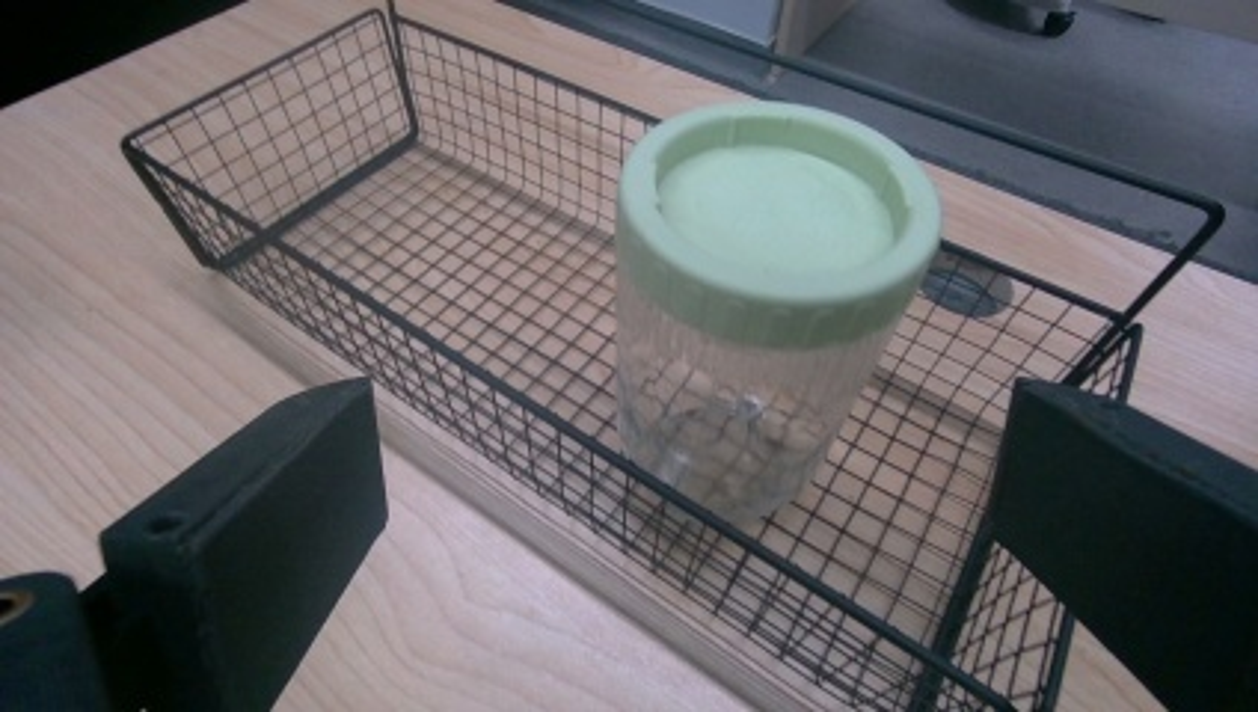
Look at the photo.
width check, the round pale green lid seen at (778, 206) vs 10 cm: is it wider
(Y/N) N
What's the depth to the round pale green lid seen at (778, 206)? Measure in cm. 16.9 cm
